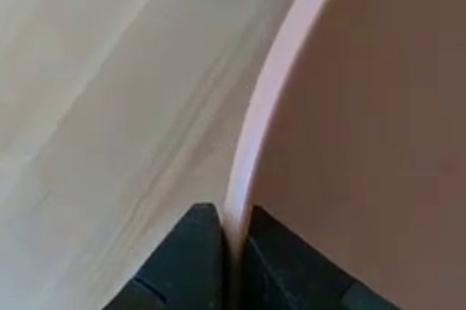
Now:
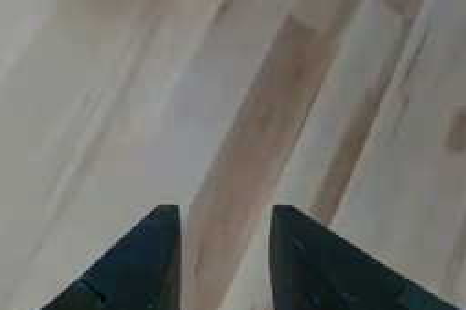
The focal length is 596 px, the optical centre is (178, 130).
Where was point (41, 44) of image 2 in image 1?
[160, 8]
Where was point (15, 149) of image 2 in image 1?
[123, 128]
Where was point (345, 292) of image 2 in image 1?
on the gripper
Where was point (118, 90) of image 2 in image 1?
[243, 68]
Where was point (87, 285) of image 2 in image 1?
on the gripper
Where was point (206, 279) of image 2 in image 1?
hidden
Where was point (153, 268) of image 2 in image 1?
on the gripper
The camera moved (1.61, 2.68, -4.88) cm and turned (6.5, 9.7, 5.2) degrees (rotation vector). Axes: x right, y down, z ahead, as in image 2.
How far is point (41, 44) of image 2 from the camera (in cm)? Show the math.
Match in image 1: (160, 8)
Lens distortion: small
Corrected for the turn = (160, 8) rotated by (-6.5, -9.7, -5.2) degrees = (51, 82)
Parallax in y = 82 - 44 = 38 px
Pixels from centre = 82 - 130 = -48 px
Depth = (focal length * move down - pixels from centre * move ahead) / parallax = (596 * 2.68 - (-48) * (-4.88)) / 38 = (1597.28 - 234.24) / 38 = 1363.04 / 38 = 35.9 cm
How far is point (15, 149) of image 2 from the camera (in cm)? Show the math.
Match in image 1: (123, 128)
Lens distortion: small
Corrected for the turn = (123, 128) rotated by (-6.5, -9.7, -5.2) degrees = (21, 207)
Parallax in y = 207 - 149 = 58 px
Pixels from centre = 207 - 130 = 77 px
Depth = (focal length * move down - pixels from centre * move ahead) / parallax = (596 * 2.68 - 77 * (-4.88)) / 58 = (1597.28 - (-375.76)) / 58 = 1973.04 / 58 = 34.0 cm
